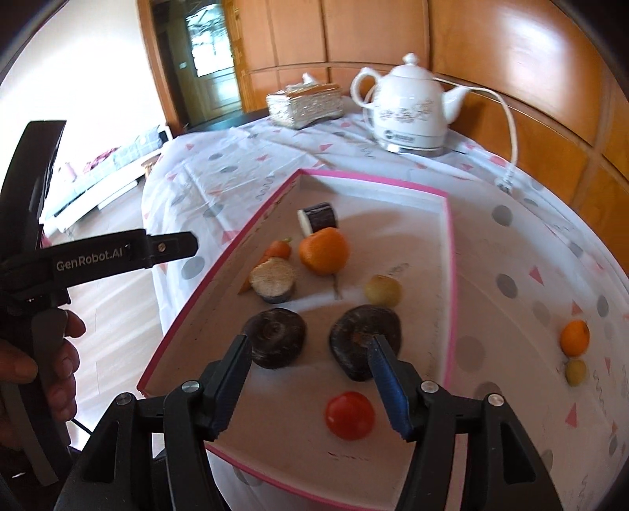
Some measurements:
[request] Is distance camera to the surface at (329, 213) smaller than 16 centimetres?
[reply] No.
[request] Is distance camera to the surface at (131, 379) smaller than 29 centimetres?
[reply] No.
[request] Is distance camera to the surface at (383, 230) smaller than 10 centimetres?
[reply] No.
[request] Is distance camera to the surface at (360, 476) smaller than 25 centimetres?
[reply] Yes.
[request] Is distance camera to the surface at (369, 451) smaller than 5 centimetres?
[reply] No.
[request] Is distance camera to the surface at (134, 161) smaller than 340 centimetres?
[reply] Yes.
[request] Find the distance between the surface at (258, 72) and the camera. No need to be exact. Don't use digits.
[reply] Ninety-one centimetres.
